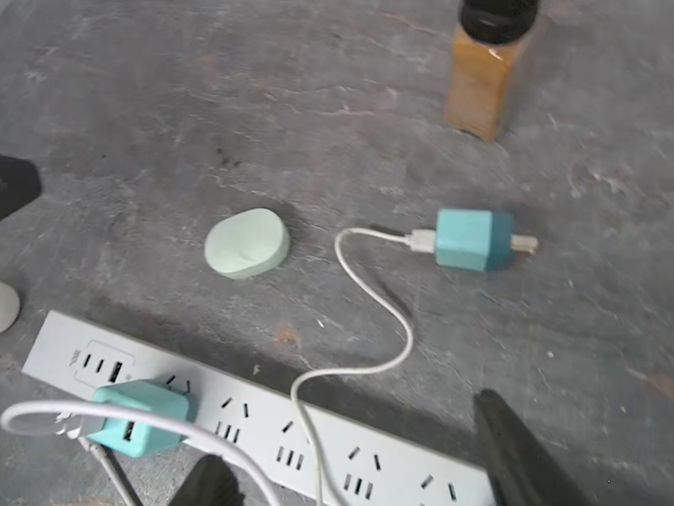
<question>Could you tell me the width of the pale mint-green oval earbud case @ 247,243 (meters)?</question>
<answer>Approximately 0.064 m</answer>
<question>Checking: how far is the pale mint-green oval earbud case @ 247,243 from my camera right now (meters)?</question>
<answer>Approximately 0.329 m</answer>
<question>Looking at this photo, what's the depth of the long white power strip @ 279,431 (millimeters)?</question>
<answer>Approximately 265 mm</answer>
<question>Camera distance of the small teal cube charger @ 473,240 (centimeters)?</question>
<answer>Approximately 29.1 cm</answer>
